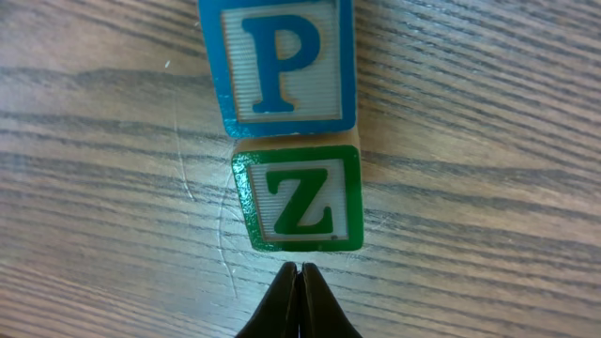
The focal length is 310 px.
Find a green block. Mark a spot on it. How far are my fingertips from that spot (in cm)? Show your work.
Where the fingertips would meet: at (297, 279), depth: about 9.5 cm
Green block: at (297, 182), depth: about 7.9 cm
Forward = object depth - fingertip depth = 7.9 - 9.5 = -1.6 cm
Right of the fingertips: about 0.0 cm
Down from the fingertips: about -3.1 cm
Straight-line distance = sqrt(forward^2 + right^2 + down^2) = sqrt((-1.6)^2 + 0.0^2 + (-3.1)^2) = 3.5 cm
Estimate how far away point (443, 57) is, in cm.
8.4
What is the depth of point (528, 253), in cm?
10.8
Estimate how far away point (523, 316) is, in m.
0.121
